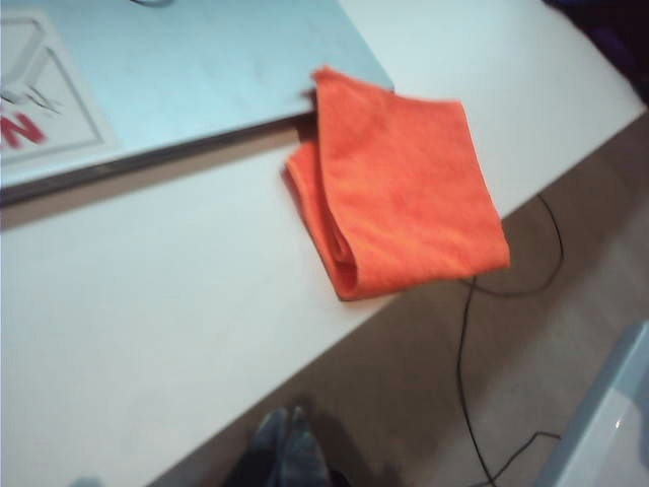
What distance is the spot at pixel column 43, row 416 from the camera at? In centimeters, please. A rough figure will do.
=> About 19 cm.
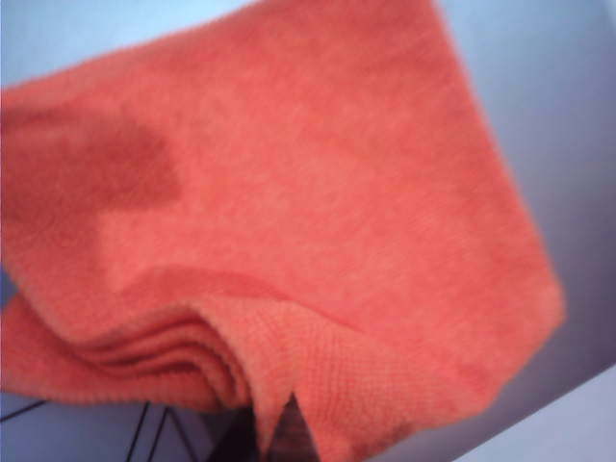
What distance is the spot at pixel column 153, row 447 from the camera at? In centimeters, please. A rough figure will do.
=> About 14 cm.
